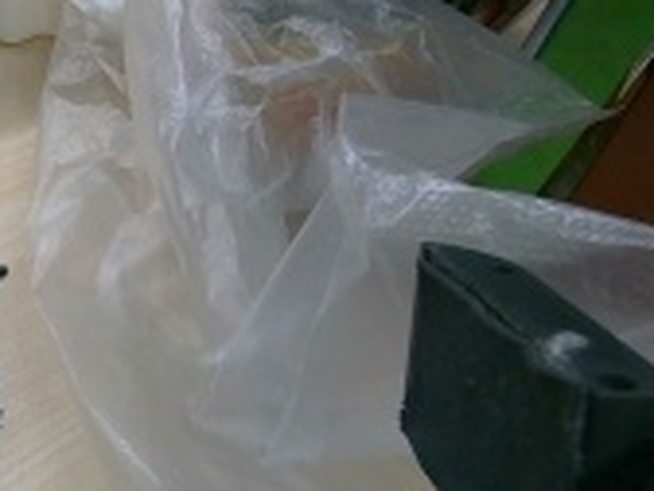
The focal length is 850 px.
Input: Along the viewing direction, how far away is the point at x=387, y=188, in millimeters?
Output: 132 mm, roughly.
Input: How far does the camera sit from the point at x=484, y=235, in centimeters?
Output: Close to 12.9 cm.
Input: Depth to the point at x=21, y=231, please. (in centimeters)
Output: Approximately 22.0 cm.
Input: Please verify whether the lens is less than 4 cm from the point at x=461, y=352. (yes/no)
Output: No
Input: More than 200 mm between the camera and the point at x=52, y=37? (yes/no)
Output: Yes
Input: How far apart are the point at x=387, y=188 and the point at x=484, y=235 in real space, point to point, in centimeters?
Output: Straight line: 1.5 cm.
